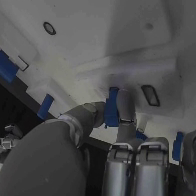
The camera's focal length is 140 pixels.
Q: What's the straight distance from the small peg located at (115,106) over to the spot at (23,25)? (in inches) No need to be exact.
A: Estimated: 5 inches.
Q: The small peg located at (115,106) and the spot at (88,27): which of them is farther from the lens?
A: The small peg located at (115,106) is further away.
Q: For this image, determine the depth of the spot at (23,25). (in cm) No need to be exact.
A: 14 centimetres.
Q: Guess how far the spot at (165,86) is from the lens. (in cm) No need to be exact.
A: The depth is 9 centimetres.
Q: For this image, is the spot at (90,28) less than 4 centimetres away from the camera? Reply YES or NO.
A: NO
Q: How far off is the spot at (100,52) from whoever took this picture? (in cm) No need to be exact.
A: 10 centimetres or so.
